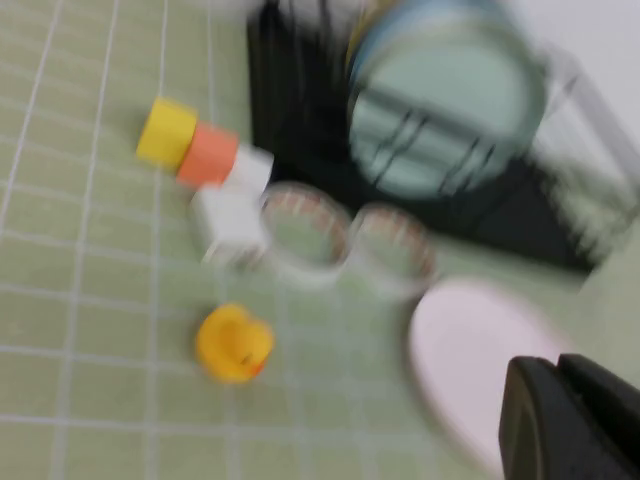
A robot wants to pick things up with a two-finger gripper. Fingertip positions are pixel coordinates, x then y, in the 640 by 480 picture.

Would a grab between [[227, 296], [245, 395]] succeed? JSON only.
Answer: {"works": true}

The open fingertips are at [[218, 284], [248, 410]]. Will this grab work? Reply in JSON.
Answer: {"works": true}

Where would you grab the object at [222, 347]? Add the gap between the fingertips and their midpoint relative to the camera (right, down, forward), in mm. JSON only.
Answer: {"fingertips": [[208, 297], [257, 394]], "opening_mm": 72, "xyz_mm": [-53, 61, 380]}

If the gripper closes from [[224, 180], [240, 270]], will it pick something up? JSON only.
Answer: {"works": false, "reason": "finger_hits_object"}

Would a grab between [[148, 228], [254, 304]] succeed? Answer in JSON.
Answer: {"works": false, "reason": "misses"}

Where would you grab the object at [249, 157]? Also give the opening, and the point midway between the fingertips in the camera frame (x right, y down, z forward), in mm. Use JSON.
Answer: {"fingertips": [[182, 189], [281, 256]], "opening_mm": 88, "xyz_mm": [-62, -19, 448]}

